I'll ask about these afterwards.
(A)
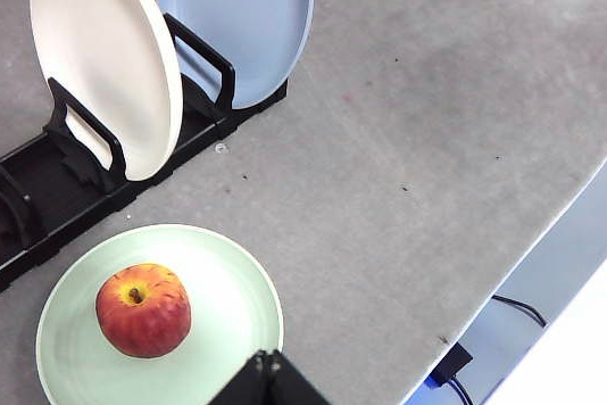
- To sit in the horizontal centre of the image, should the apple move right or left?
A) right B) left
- A
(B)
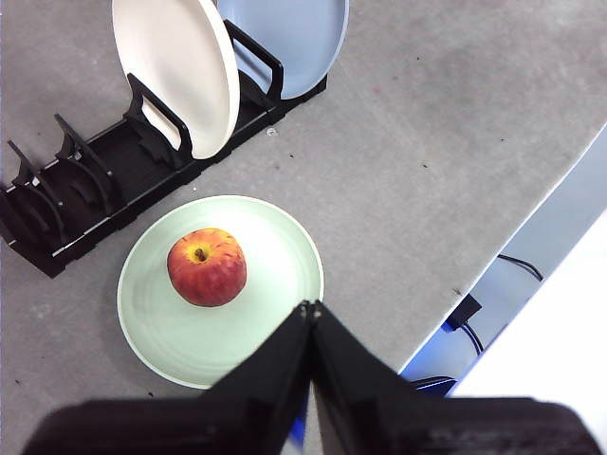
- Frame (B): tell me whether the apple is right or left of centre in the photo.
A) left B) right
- A
